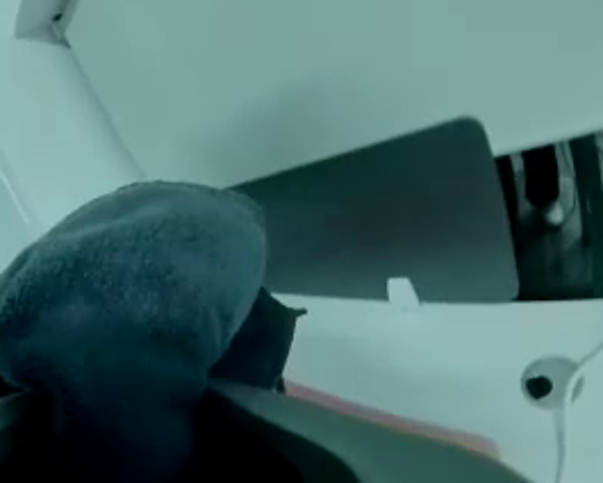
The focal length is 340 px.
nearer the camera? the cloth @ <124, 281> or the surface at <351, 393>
cloth @ <124, 281>
